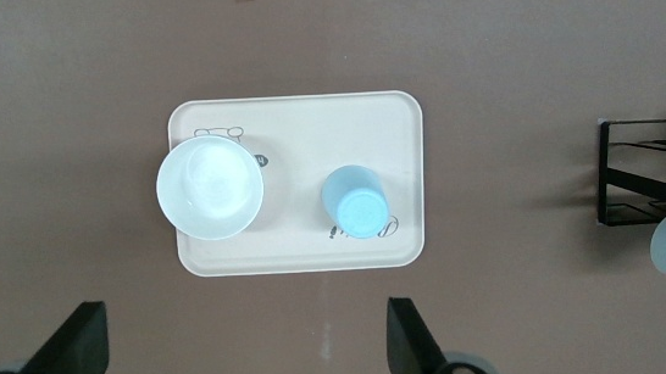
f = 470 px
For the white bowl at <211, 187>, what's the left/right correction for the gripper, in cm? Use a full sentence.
Seen from the wrist camera, the white bowl at <211, 187> is offset from the fingertips by 7.2 cm to the left.

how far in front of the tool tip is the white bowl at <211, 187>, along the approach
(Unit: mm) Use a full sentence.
The axial distance from the jaws to the white bowl at <211, 187> is 401 mm.

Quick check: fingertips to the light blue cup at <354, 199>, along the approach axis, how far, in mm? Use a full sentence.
The fingertips would come level with the light blue cup at <354, 199> after a forward move of 329 mm.

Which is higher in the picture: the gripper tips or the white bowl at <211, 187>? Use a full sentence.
The white bowl at <211, 187> is higher in the picture.

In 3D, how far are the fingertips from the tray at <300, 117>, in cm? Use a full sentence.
The separation between the fingertips and the tray at <300, 117> measures 41.8 cm.

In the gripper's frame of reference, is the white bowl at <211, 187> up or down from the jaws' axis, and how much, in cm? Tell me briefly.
It's 4.2 cm down in the gripper's frame.

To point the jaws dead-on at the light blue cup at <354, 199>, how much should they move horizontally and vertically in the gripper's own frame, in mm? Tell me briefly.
Go 88 mm to the right and 40 mm down.

